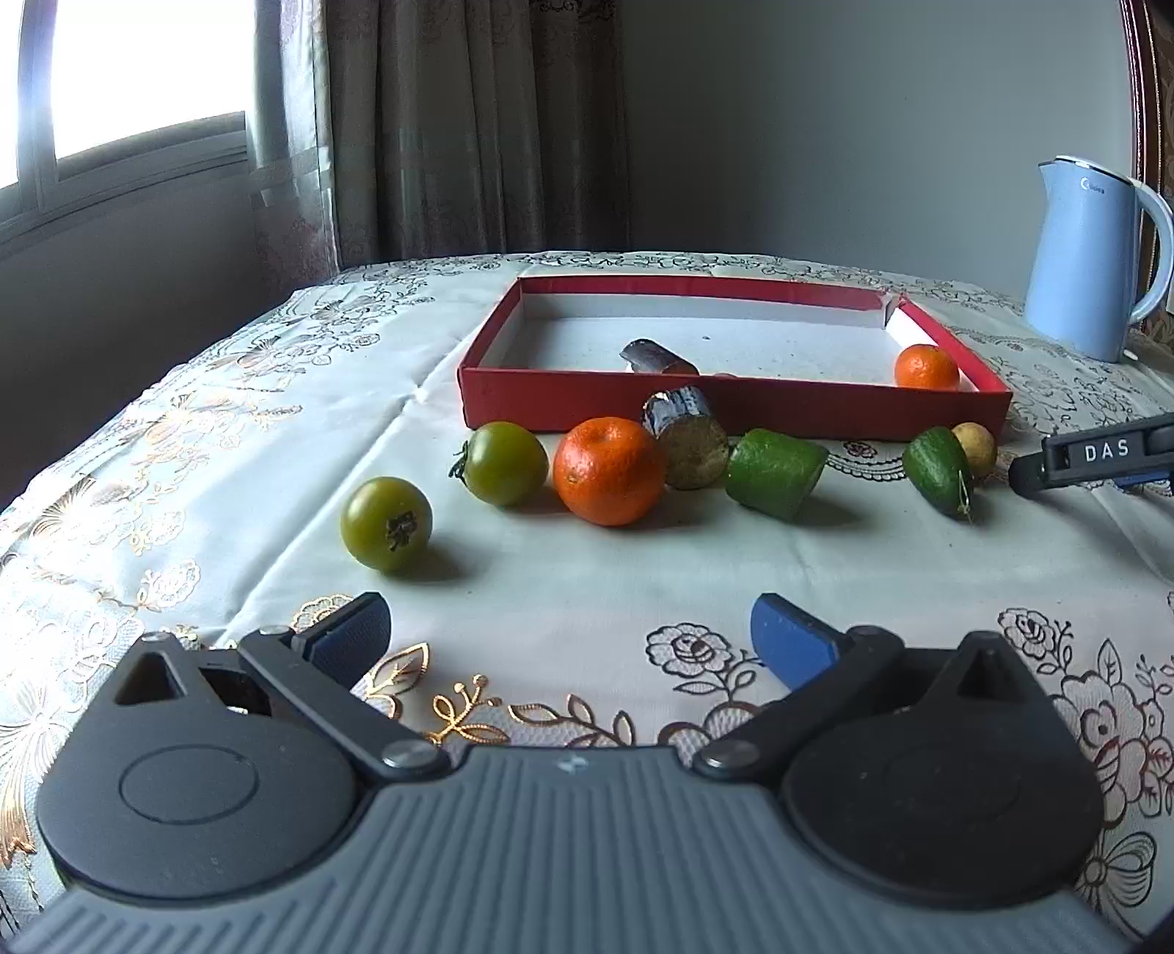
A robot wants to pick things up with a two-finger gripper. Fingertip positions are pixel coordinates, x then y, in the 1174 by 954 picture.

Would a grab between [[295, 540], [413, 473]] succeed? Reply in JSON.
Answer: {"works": false, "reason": "misses"}

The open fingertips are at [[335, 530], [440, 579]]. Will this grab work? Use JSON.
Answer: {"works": true}

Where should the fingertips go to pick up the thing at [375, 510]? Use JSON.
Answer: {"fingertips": [[323, 565], [464, 523]]}

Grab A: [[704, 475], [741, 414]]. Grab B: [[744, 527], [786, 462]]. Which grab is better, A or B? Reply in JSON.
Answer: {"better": "B", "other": "slips"}

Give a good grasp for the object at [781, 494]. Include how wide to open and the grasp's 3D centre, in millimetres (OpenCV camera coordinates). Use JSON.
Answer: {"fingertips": [[706, 480], [835, 516]], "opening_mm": 57, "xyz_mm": [80, 13, 212]}

